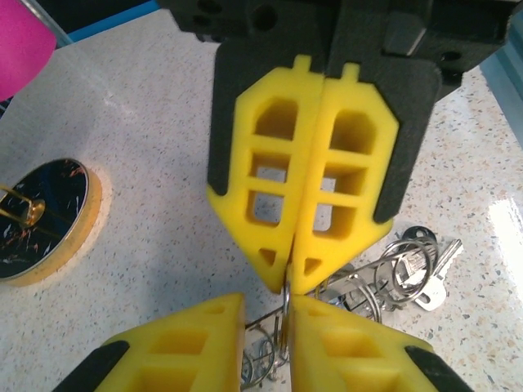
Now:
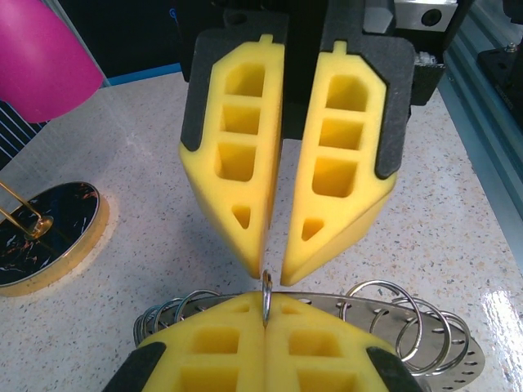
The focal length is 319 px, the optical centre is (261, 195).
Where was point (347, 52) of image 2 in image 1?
moved
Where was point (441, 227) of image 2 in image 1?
[457, 157]
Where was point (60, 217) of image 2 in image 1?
[51, 199]
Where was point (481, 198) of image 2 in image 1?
[499, 119]
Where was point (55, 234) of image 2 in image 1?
[51, 217]
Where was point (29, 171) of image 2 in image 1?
[8, 152]
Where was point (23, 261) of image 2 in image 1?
[24, 251]
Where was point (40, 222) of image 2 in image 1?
[32, 208]
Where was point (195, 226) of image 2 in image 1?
[194, 189]
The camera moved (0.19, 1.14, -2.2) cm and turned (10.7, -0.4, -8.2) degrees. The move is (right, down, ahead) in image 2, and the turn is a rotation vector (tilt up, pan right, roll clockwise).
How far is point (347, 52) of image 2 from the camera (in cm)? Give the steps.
In image 1: it moved, so can't triangulate
Depth by eye ≈ 8.7 cm
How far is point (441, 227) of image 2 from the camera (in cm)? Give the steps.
In image 1: (457, 157)
Lens distortion: small
Without the rotation = (457, 157) rotated by (-10.7, 0.4, 8.2) degrees = (460, 245)
Disparity in x = 460 - 441 = 19 px
Pixels from centre = 460 - 261 = 199 px
Depth = (focal length × move right - pixels from centre × move ahead) / disparity = (319 × 0.19 - 199 × (-2.2)) / 19 = (60.61 - (-437.8)) / 19 = 498.41 / 19 = 26.2 cm
